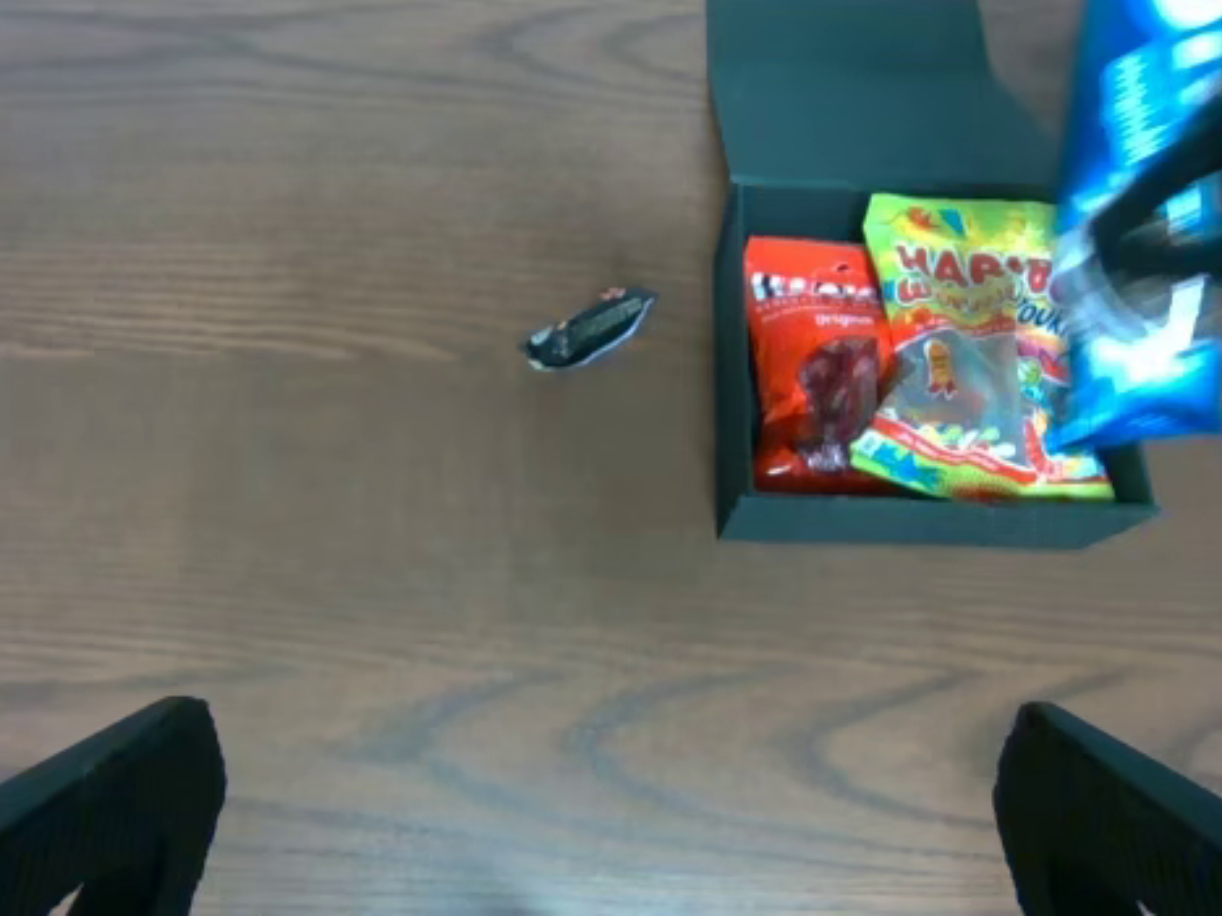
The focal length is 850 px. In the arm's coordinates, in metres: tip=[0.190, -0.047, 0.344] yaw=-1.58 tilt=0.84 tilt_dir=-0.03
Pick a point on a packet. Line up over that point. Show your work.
Packet: at (959, 249)
Where the gripper would land: (579, 777)
Error right in the picture ≈ 0.189 m
Error up in the picture ≈ 0.254 m
Picture right, in the arm's axes = (cos(yaw), sin(yaw)) = (cos(-1.58), sin(-1.58)) = (-0.009, -1.000)
Picture up, in the arm's axes = (-sin(yaw), cos(yaw)) = (1.000, -0.009)
Move = error right * picture right + error up * picture up = 0.189 * (-0.009, -1.000) + 0.254 * (1.000, -0.009) = (0.252, -0.191) m
Goal = tip + move = (0.190, -0.047) + (0.252, -0.191) = (0.442, -0.238) m
Distance to move = sqrt(0.252^2 + (-0.191)^2) = 0.316 m
Lined up before moving (within 0.02 m)? 0.316 >= 0.02, so no
